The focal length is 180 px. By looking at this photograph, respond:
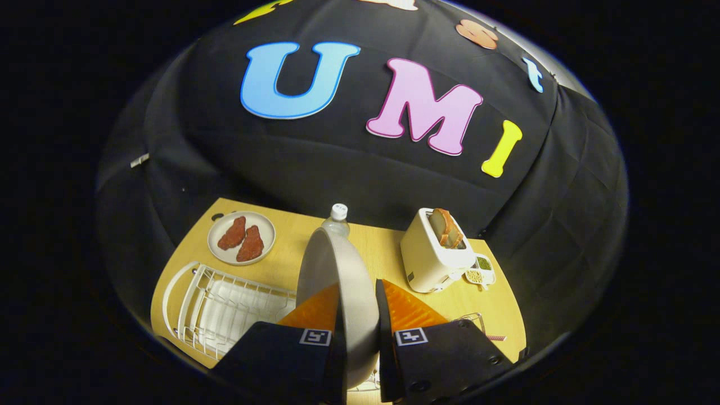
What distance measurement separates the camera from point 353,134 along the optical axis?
18.77 inches

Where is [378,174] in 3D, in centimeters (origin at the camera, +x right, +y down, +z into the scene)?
(4.5, -13.1, 57.7)

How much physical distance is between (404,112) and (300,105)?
289 millimetres

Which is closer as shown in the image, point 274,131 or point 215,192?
point 274,131

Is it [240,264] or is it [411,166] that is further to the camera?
[411,166]

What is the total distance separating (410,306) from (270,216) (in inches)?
21.03

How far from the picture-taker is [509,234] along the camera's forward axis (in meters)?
0.787

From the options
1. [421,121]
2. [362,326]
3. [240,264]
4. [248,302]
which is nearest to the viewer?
[362,326]

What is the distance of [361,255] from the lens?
19.23 inches

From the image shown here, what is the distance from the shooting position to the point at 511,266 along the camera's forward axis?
0.744 meters

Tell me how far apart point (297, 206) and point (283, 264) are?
0.276 meters

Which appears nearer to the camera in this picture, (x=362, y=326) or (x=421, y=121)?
(x=362, y=326)

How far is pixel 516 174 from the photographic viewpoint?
659 mm

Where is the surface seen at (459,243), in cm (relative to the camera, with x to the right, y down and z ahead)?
(23.2, 9.5, 39.9)

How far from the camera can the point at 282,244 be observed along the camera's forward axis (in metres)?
0.448

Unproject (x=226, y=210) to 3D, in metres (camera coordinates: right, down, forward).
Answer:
(-0.451, 0.001, 0.482)

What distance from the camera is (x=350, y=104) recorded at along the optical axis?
415mm

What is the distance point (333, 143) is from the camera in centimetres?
48.8

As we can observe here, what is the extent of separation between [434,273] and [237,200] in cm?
68.6

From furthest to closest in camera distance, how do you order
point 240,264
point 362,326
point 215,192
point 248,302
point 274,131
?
point 215,192 > point 274,131 > point 240,264 > point 248,302 > point 362,326

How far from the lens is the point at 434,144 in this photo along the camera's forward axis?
20.72 inches

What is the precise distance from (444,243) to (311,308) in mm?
371

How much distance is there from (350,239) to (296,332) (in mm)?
468
